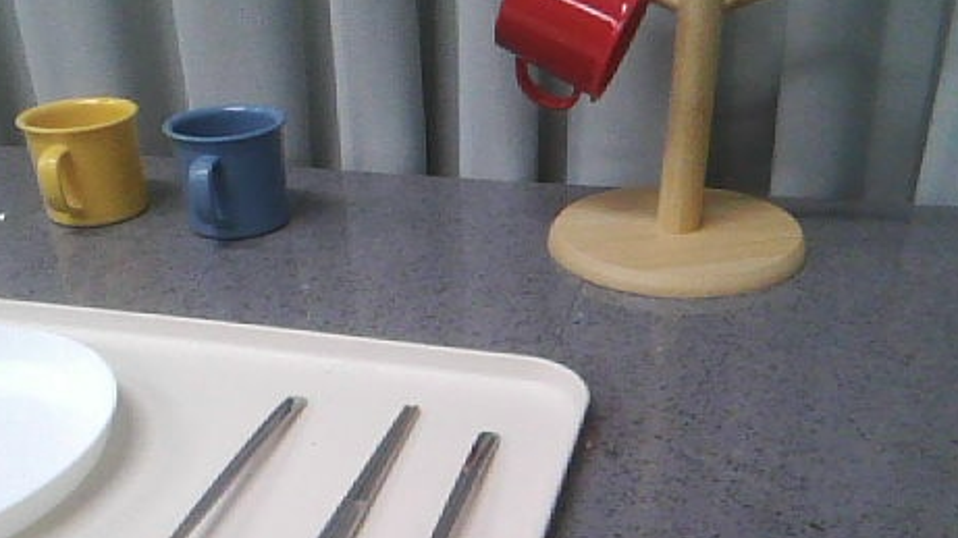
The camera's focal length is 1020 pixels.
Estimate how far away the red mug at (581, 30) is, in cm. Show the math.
True size ≈ 7.0 cm
Edges: (504, 0), (626, 48)
Apparent size = sqrt((626 - 504)^2 + (48 - 0)^2) = 131 px
Depth = focal length * true size / apparent size = 1020 * 7.0 / 131 = 54.5 cm
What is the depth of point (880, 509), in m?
0.39
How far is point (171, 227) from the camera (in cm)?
66.8
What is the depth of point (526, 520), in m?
0.39
